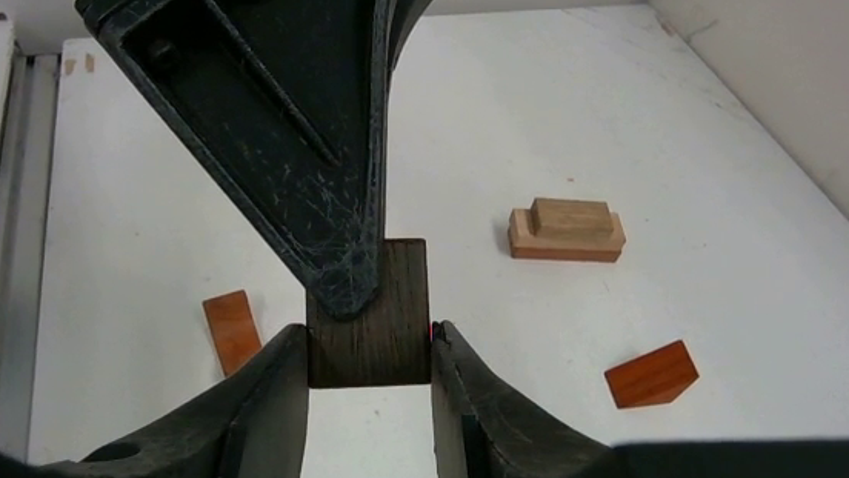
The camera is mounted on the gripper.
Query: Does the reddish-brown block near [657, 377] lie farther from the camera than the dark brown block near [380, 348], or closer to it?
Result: farther
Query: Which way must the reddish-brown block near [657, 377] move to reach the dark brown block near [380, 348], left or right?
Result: left
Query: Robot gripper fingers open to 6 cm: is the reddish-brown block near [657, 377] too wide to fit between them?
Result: no
